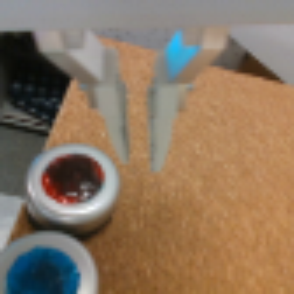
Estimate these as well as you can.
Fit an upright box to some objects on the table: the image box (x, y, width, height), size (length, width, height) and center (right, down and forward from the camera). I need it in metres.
silver jar with red contents: [28, 144, 91, 90], [0.064, 0.064, 0.041], [-0.056, 0.035, 0.280] m

